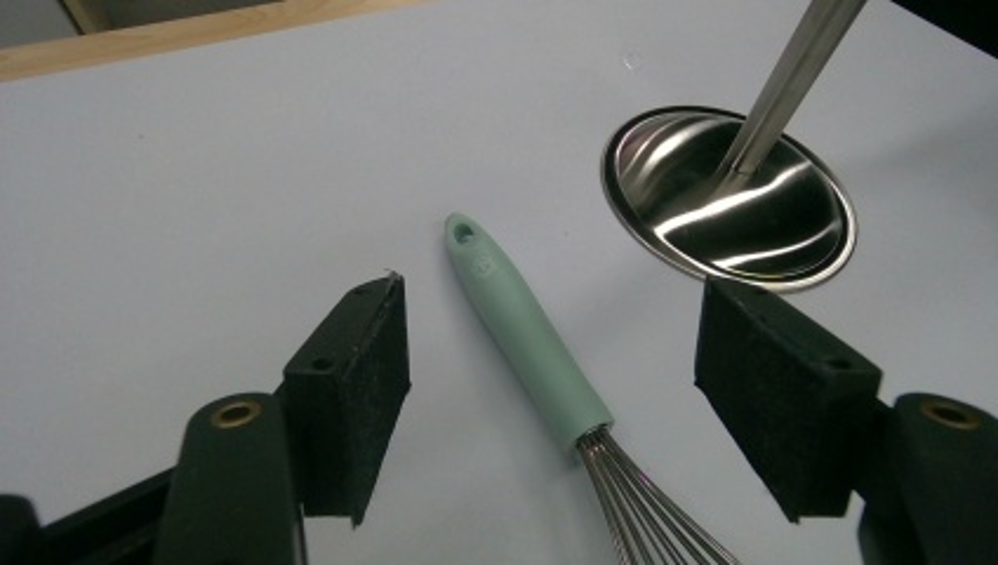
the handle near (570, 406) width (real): 2.1 cm
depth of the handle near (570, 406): 18.6 cm
